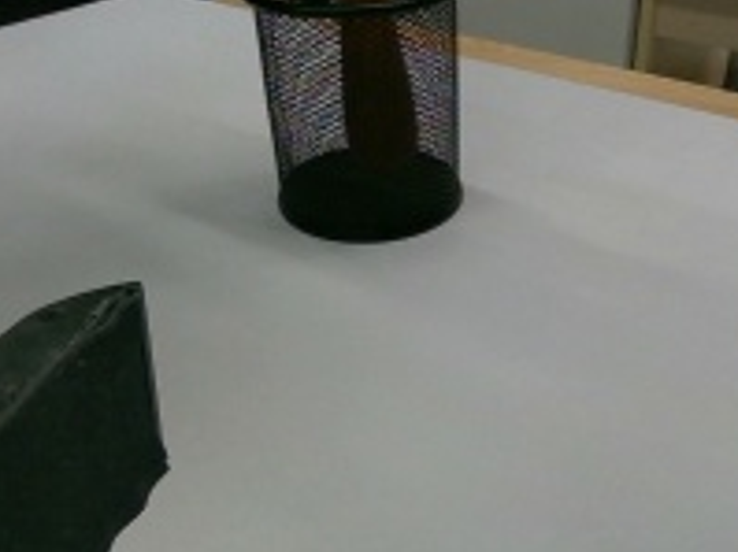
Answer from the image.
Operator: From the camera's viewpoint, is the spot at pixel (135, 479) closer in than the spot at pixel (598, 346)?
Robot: Yes.
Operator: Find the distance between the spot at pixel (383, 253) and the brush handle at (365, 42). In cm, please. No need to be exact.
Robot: 8
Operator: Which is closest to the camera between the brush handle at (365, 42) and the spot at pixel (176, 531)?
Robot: spot at pixel (176, 531)
